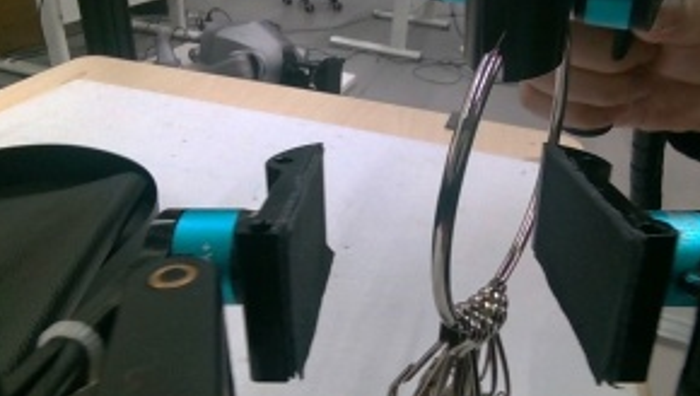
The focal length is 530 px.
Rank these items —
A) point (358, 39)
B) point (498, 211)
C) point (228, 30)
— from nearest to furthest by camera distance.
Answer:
point (498, 211)
point (228, 30)
point (358, 39)

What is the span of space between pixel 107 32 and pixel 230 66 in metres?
0.606

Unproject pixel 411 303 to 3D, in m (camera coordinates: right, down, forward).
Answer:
(0.036, 0.060, 0.300)

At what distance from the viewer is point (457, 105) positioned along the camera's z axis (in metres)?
2.166

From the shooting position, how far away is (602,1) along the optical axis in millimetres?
116

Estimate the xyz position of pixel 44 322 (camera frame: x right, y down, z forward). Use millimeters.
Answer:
(-118, 48, 212)

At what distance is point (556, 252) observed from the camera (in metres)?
0.097

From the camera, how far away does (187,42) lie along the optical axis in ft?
7.724

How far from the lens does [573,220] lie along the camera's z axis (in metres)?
0.091

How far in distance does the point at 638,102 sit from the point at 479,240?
16.7cm

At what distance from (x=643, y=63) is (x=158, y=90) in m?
0.488

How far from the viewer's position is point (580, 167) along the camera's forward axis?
0.094 metres

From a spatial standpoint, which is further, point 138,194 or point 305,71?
point 305,71

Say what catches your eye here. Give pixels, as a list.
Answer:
- key ring (464, 191)

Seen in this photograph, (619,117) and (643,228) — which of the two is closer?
(643,228)

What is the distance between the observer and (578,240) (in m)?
0.088

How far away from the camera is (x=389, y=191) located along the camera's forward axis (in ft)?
1.308

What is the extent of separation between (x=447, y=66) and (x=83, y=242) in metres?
2.482
